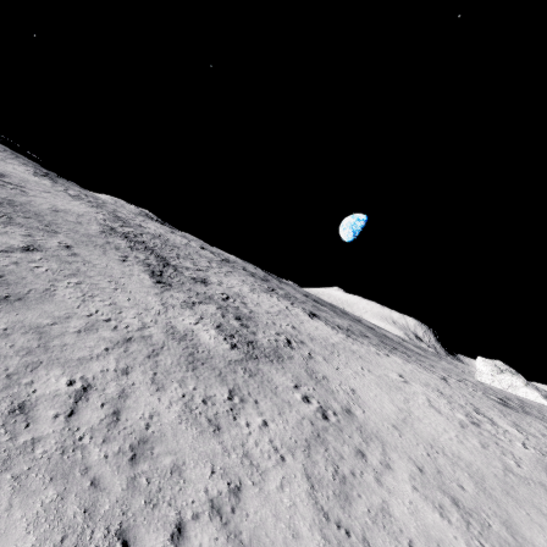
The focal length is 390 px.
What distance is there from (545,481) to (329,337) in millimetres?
16621

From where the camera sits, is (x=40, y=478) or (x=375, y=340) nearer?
(x=40, y=478)

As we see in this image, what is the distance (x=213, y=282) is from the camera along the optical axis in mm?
35141

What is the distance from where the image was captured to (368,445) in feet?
49.2

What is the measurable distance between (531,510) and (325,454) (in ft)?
24.9

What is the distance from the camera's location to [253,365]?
720 inches

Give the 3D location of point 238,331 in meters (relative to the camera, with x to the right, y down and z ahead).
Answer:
(-1.97, 3.17, 22.65)

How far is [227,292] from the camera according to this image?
3331 cm

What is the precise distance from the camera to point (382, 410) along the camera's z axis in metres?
18.9

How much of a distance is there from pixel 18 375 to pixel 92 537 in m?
5.23

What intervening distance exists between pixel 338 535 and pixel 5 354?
10.0m

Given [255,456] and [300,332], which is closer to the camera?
[255,456]

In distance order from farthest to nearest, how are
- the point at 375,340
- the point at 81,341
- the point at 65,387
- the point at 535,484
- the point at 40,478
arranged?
the point at 375,340, the point at 535,484, the point at 81,341, the point at 65,387, the point at 40,478

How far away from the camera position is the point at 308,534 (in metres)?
9.72

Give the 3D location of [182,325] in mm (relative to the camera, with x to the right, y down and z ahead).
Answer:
(-4491, 2468, 19713)

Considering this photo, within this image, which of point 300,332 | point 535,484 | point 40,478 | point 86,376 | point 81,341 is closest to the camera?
point 40,478

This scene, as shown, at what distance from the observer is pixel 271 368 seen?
1890 centimetres

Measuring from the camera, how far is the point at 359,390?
20695 mm

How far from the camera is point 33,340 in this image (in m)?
12.7

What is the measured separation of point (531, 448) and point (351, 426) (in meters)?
11.5

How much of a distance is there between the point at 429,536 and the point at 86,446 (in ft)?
29.8

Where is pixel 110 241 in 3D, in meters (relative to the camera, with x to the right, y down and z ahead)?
(-13.63, -2.81, 32.55)

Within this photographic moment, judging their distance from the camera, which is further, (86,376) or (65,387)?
(86,376)
